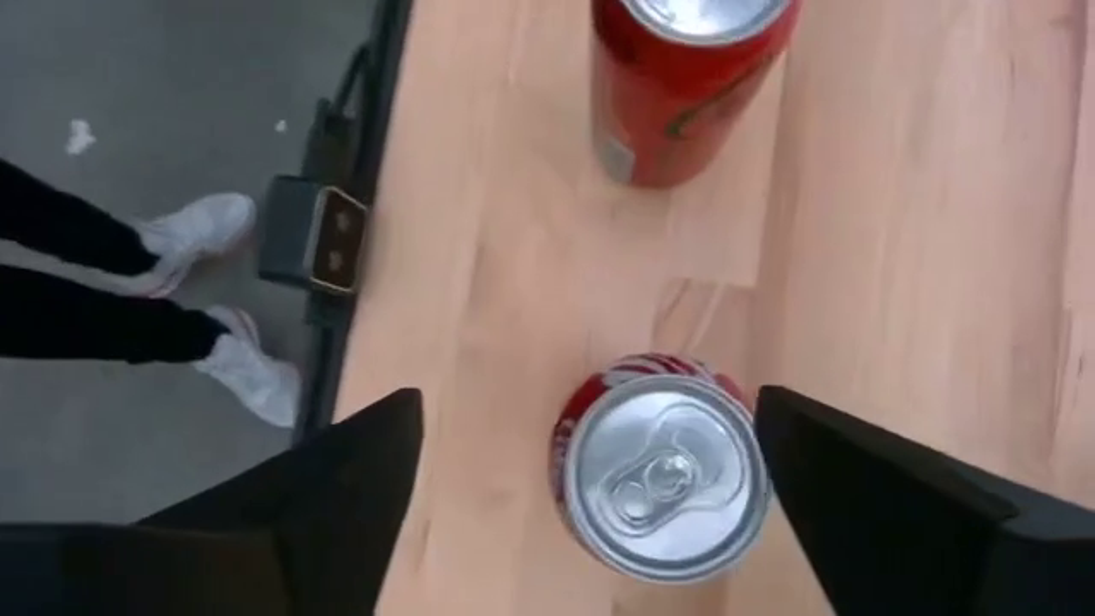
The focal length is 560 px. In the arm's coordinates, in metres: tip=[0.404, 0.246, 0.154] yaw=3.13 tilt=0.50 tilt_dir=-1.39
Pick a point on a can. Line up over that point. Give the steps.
Can: pixel (659, 473)
Where the gripper would land: (597, 400)
Offset right in the image ≈ 0.015 m
Offset up in the image ≈ -0.019 m
Image right, in the arm's axes = (cos(yaw), sin(yaw)) = (cos(3.13), sin(3.13)) = (-1.000, 0.012)
Image up, in the arm's axes = (-sin(yaw), cos(yaw)) = (-0.012, -1.000)
Move = offset right × image right + offset up × image up = 0.015 × (-1.000, 0.012) + (-0.019) × (-0.012, -1.000) = (-0.015, 0.019) m
Goal = tip + move = (0.404, 0.246) + (-0.015, 0.019) = (0.389, 0.265) m
Length of the move = √((-0.015)² + 0.019²) = 0.024 m
Lined up before moving (within 0.02 m)? 0.024 ≥ 0.02, so no
